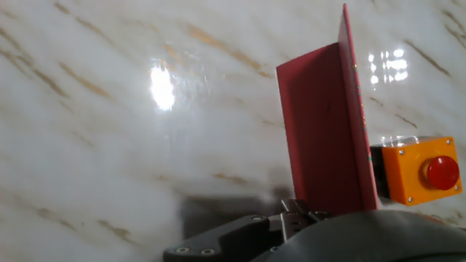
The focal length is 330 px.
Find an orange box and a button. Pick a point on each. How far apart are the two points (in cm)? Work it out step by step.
Orange box: pixel (415, 173), depth ≈ 39.6 cm
Button: pixel (440, 172), depth ≈ 38.2 cm
Offset across the image ≈ 2.2 cm
Depth offset = 39.6 − 38.2 = 1.4 cm
Total distance = √(offset across the image² + depth offset²) = √(2.2² + 1.4²) = 2.6 cm
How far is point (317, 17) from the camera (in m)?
0.447
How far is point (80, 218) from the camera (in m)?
0.395
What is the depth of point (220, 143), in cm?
42.3
